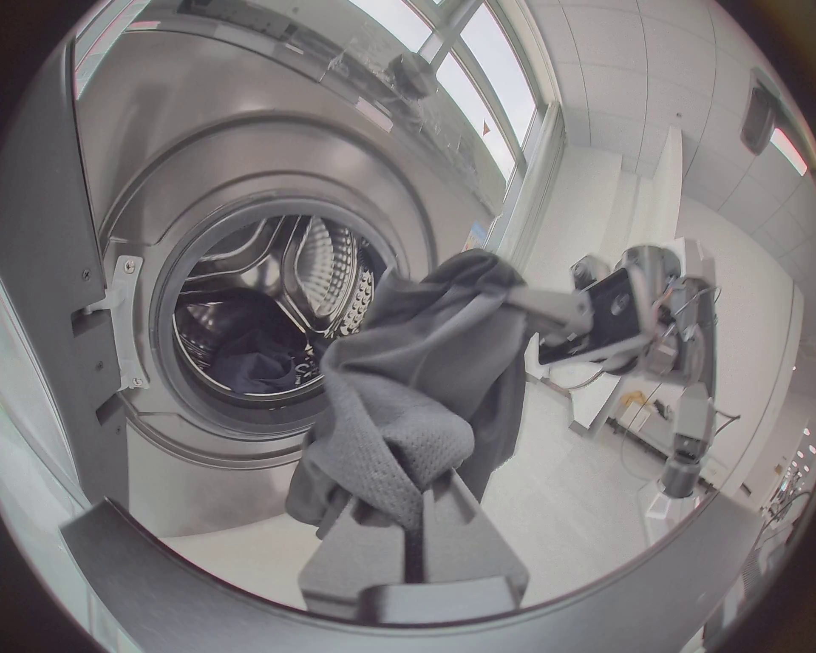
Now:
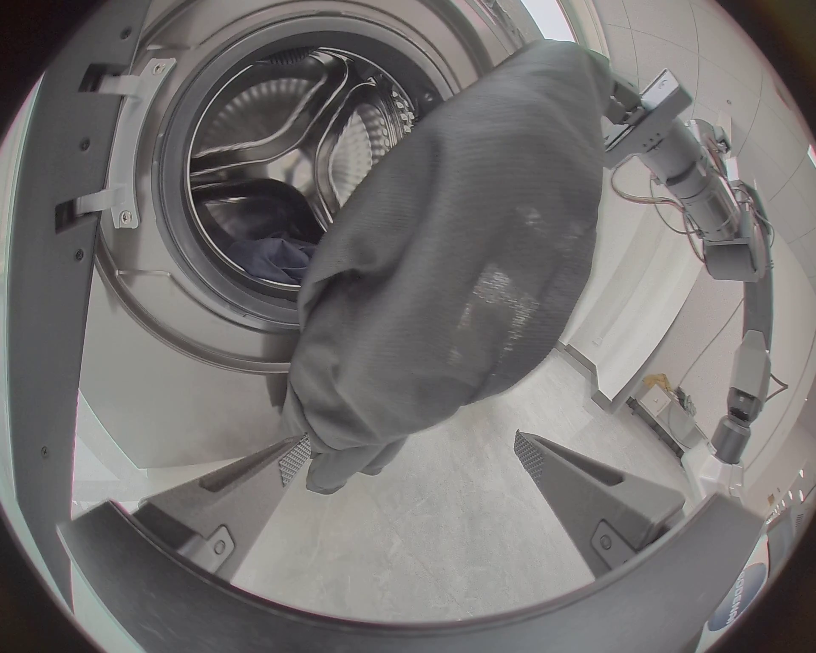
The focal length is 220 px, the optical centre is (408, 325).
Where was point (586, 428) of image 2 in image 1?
[564, 462]
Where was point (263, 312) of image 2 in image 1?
[252, 431]
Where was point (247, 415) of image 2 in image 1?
[243, 496]
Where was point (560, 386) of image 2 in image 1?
[536, 423]
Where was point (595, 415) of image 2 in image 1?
[574, 444]
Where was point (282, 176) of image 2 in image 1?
[253, 281]
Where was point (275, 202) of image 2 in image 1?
[248, 303]
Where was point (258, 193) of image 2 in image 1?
[233, 298]
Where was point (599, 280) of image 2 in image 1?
hidden
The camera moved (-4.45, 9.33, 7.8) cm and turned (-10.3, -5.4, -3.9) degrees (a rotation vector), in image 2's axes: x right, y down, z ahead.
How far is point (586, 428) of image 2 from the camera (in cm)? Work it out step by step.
In image 1: (564, 462)
Lens distortion: too large to triangulate
Depth by eye ~ 91.8 cm
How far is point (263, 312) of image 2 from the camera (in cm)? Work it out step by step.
In image 1: (252, 431)
Lens distortion: too large to triangulate
Depth by eye ~ 20.5 cm
